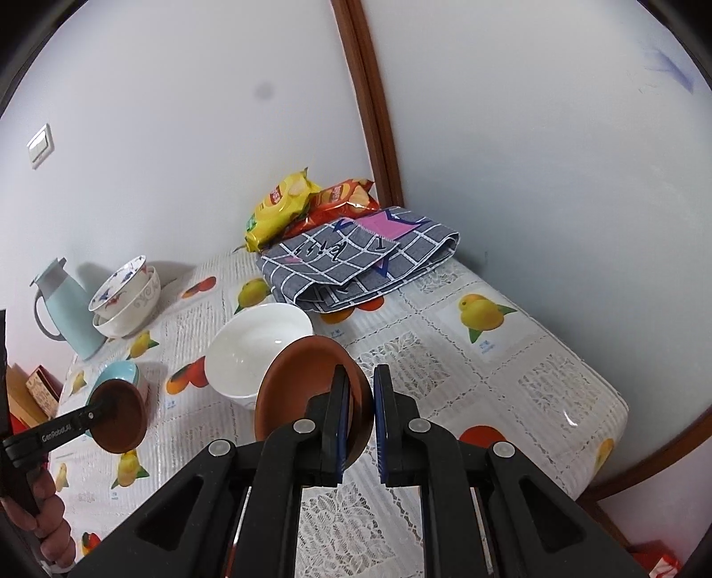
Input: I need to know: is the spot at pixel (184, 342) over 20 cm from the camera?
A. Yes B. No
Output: A
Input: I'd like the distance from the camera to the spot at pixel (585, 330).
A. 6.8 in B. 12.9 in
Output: B
